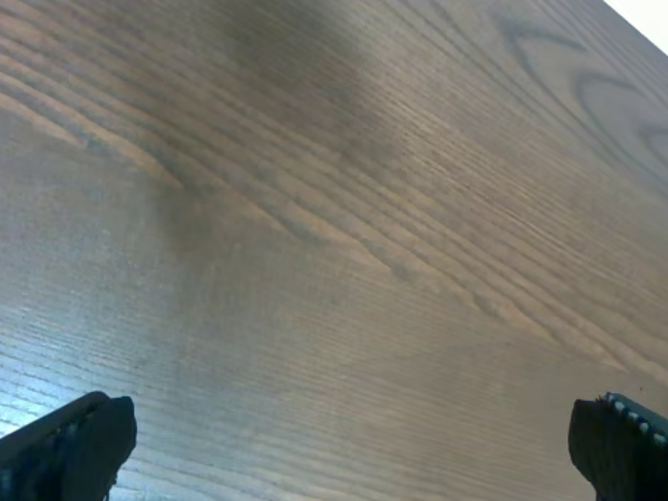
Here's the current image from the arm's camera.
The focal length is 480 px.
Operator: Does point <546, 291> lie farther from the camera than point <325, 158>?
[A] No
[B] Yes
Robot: B
